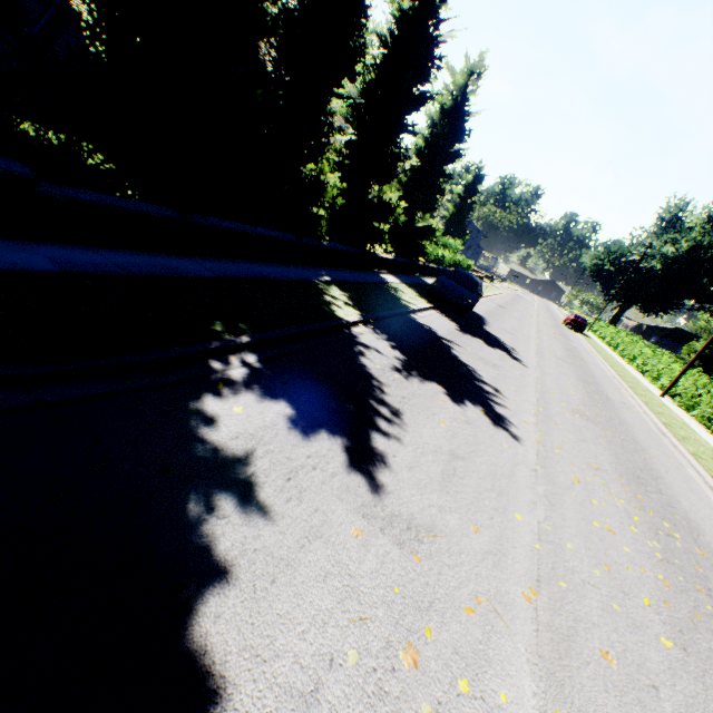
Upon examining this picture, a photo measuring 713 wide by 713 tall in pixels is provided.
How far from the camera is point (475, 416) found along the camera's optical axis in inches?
253

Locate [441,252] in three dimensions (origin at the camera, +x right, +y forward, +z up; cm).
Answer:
(674, 2819, 824)

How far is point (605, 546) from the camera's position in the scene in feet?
14.6

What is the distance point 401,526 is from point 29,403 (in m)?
3.30

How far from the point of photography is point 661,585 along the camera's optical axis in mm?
4227

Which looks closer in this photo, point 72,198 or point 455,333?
point 72,198

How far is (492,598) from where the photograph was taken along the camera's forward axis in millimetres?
3045

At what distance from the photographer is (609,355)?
92.4 ft

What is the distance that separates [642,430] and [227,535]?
12.7 metres

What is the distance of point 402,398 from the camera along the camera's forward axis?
230 inches

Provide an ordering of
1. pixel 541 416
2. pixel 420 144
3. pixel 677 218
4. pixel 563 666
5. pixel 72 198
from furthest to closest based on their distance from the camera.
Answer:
pixel 677 218
pixel 420 144
pixel 541 416
pixel 72 198
pixel 563 666

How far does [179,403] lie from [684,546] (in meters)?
7.32

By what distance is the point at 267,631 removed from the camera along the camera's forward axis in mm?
2152

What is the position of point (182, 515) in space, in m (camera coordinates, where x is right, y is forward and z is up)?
(-1.25, 2.56, -1.14)

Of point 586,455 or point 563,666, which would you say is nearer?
point 563,666

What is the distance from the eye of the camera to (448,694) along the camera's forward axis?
2252mm

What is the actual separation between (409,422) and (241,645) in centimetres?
353

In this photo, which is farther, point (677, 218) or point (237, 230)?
point (677, 218)

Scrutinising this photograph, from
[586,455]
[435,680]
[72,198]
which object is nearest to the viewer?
[435,680]

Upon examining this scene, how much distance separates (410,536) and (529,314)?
33.7m

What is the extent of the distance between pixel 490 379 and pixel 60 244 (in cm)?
887

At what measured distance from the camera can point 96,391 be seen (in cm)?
324

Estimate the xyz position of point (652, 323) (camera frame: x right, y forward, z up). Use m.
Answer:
(62.33, 75.12, 6.93)
